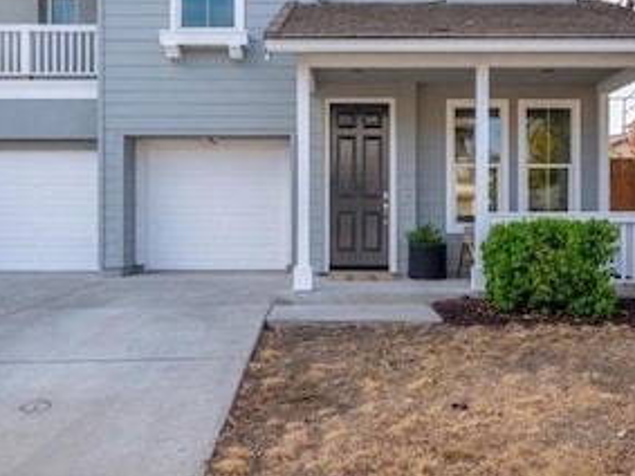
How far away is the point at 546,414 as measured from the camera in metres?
5.24

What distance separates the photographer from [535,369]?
6.34m

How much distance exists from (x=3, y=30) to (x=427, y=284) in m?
7.64

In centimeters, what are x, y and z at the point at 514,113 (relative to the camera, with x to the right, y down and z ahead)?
(311, -196, 1199)

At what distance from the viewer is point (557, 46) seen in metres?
9.03

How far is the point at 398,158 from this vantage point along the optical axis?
11714 mm

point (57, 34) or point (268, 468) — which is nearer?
point (268, 468)

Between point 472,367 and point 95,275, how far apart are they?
744 cm

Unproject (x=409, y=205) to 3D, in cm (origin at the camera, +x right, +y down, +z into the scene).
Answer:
(142, -50, 1177)

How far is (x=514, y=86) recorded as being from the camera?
11725mm

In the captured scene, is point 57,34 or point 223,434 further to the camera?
point 57,34

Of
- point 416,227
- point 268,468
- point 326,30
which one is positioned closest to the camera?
point 268,468

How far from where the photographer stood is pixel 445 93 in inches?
468

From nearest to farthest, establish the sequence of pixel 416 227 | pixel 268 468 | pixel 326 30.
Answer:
pixel 268 468
pixel 326 30
pixel 416 227

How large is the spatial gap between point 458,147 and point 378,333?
5142mm

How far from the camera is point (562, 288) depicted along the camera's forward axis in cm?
820

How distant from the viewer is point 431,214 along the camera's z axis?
39.1 feet

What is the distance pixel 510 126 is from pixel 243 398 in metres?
7.64

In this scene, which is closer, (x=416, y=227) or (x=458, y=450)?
(x=458, y=450)

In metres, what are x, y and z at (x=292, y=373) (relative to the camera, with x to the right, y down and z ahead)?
(-0.19, 1.12, 6.46)

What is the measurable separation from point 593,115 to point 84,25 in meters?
8.20

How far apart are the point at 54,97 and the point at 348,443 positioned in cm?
925

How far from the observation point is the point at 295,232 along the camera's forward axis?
40.0ft
